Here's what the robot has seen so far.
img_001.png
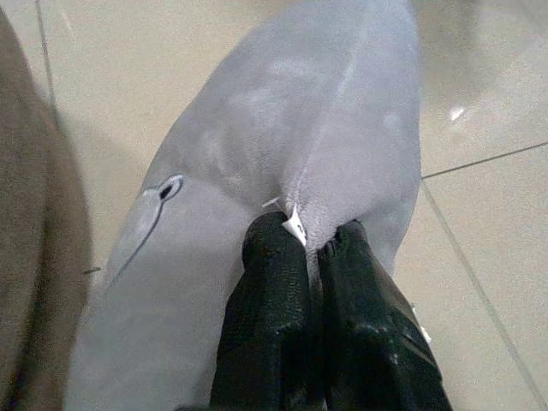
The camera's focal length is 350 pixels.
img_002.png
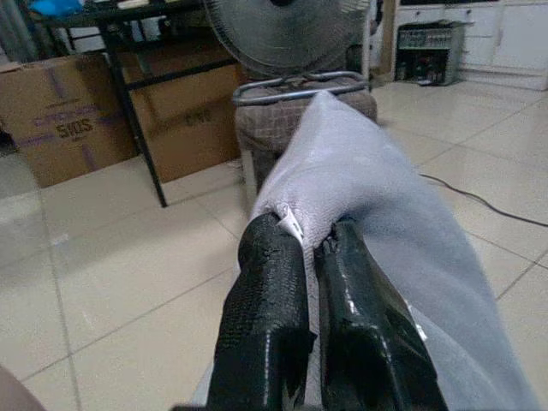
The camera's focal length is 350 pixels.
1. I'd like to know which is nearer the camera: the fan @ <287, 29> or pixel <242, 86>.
the fan @ <287, 29>
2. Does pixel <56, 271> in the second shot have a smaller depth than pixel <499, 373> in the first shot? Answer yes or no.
no
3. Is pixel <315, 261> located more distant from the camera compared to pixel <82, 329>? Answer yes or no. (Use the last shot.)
no
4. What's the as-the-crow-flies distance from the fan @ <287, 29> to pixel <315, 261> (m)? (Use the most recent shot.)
1.00 m
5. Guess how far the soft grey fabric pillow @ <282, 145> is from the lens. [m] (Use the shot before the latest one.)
0.11 m
